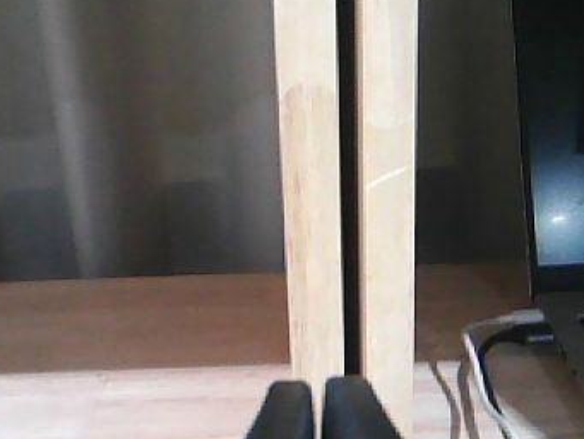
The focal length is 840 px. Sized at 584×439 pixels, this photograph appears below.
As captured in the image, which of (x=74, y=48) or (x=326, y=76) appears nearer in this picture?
(x=326, y=76)

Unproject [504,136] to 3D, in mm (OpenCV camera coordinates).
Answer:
(157, -61, 618)

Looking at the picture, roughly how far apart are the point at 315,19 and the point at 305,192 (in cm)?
5.2

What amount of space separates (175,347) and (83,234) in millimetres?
206

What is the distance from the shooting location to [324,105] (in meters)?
0.248

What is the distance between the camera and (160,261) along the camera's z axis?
2.153ft

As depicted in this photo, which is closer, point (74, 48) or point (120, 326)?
point (120, 326)

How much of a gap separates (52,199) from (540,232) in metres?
0.365

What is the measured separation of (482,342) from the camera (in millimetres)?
446

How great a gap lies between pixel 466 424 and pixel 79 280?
14.73 inches

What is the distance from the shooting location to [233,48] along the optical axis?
24.04 inches

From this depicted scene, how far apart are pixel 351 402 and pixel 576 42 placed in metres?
0.435

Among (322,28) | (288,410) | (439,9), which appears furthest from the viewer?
(439,9)

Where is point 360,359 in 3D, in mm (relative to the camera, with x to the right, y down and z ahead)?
(22, 45, 270)

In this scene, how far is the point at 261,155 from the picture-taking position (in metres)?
0.640

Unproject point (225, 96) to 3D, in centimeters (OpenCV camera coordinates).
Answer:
(-5.0, -9.1, 62.4)

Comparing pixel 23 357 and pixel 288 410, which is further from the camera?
pixel 23 357

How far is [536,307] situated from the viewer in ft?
1.570

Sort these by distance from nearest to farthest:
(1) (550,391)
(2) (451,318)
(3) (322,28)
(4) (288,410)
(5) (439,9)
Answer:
(4) (288,410) → (3) (322,28) → (1) (550,391) → (2) (451,318) → (5) (439,9)

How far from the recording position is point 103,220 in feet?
2.123

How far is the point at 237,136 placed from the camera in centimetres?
63.5

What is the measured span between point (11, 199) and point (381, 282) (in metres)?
0.455

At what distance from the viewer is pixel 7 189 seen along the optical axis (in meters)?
0.646
